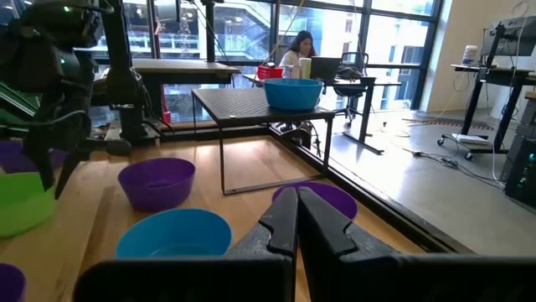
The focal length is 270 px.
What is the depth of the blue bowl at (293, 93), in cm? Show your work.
Real size ~ 9.9 cm
Edge pixels: (265, 94), (319, 94)
Apparent size = 319 - 265 = 54 px
Depth = focal length * real size / apparent size = 270 * 9.9 / 54 = 49.5 cm
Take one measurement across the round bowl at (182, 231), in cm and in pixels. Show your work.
Real size ~ 11.7 cm
Edge pixels: (125, 234), (230, 231)
Apparent size = sqrt((230 - 125)**2 + (234 - 231)**2) = 105 px
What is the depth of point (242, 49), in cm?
344.8
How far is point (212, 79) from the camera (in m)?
1.201
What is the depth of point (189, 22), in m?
3.072
